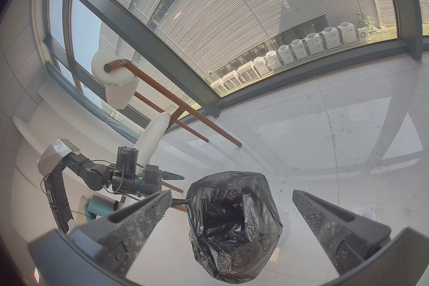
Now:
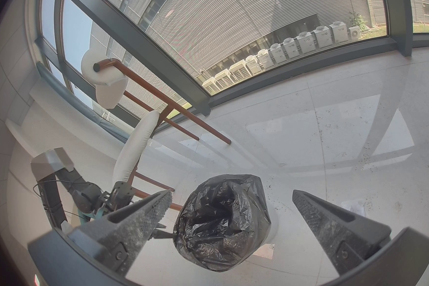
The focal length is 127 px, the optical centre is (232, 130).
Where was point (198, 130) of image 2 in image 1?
[207, 131]
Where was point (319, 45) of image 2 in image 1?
[327, 46]
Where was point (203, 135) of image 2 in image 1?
[213, 137]
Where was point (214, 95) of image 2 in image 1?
[224, 97]
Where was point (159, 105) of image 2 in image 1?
[167, 105]
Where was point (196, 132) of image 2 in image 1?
[205, 133]
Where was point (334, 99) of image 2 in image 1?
[346, 102]
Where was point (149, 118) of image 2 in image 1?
[160, 119]
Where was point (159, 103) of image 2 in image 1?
[168, 103]
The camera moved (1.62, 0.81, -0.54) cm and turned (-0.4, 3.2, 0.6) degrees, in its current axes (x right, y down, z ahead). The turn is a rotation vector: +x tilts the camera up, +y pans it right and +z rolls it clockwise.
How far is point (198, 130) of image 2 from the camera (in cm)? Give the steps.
Same point in image 1: (207, 131)
Lens distortion: small
Corrected for the turn = (207, 131) rotated by (0.4, -3.2, -0.6) degrees = (200, 130)
Parallax in x = 200 - 198 = 2 px, too small to triangulate
Estimated depth: about 105.1 cm
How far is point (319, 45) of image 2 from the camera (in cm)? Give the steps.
Same point in image 1: (327, 46)
Lens distortion: too large to triangulate
Estimated depth: about 55.8 cm
